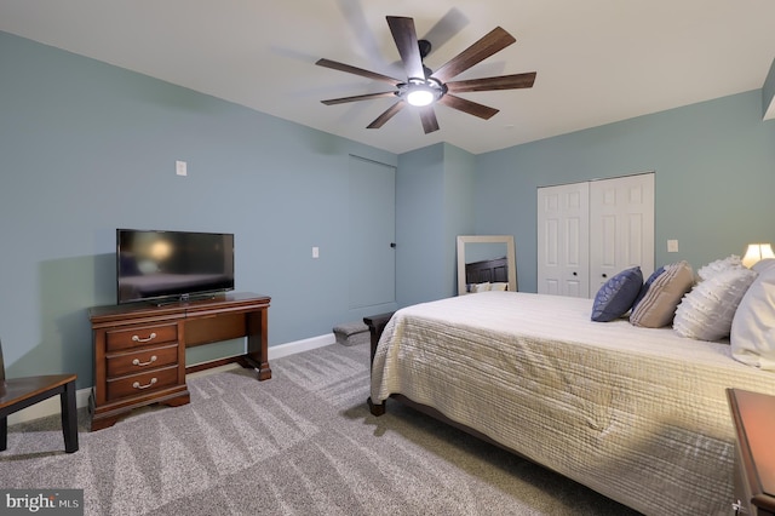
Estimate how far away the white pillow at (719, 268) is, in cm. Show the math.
Opposite edges: (697, 274), (741, 259)
True span ≈ 25.2 cm
Span in the image = √((741 − 697)² + (274 − 259)²) = 46 px
Focal length ≈ 310 px
Distance = focal length × true span ÷ span in the image = 310 × 25.2 ÷ 46 = 169.8 cm
